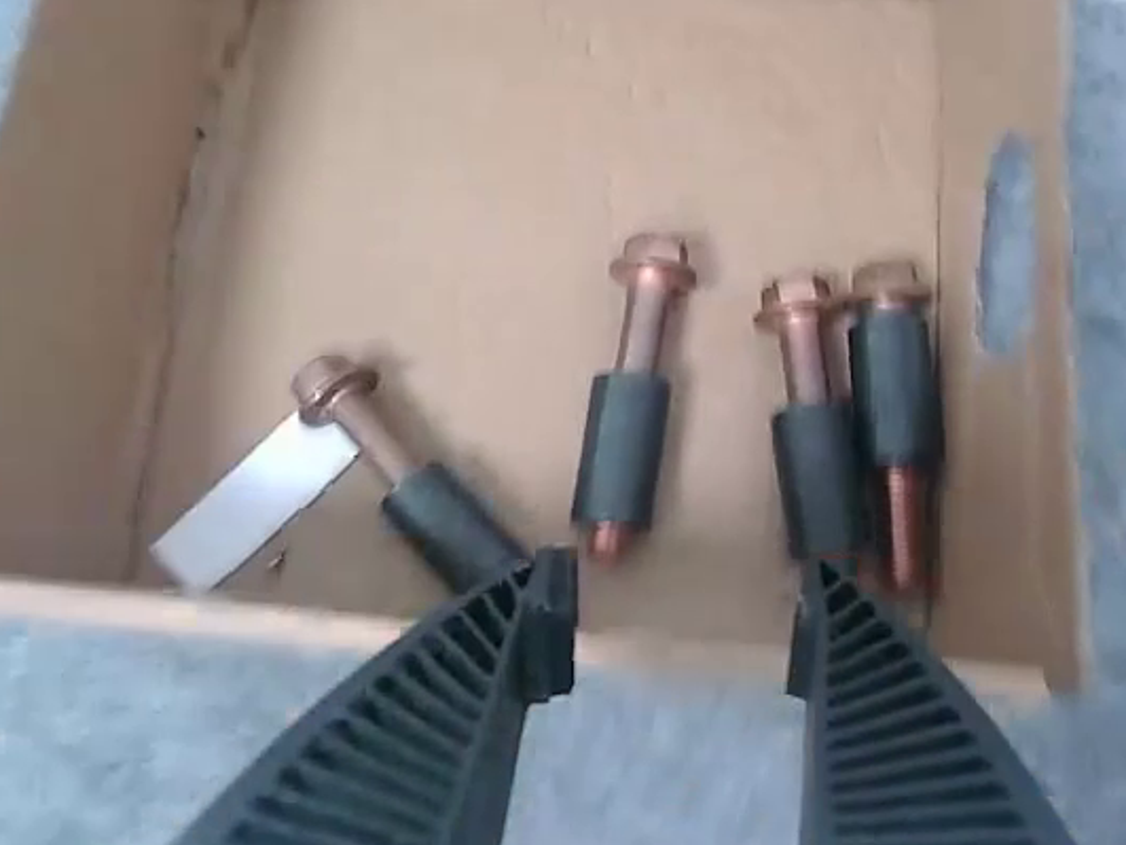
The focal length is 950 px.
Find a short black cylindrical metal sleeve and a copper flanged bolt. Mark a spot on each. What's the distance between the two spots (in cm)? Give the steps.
Short black cylindrical metal sleeve: at (629, 403), depth ≈ 21.0 cm
Copper flanged bolt: at (333, 390), depth ≈ 21.3 cm
Offset in the image plane ≈ 6.6 cm
Depth offset = 21.3 − 21.0 = 0.3 cm
Total distance = √(offset in the image plane² + depth offset²) = √(6.6² + 0.3²) = 6.6 cm
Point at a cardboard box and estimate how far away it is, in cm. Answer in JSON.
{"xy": [295, 136], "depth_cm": 24.2}
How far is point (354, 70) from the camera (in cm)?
24.7
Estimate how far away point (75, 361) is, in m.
0.196
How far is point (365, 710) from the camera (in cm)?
10.1
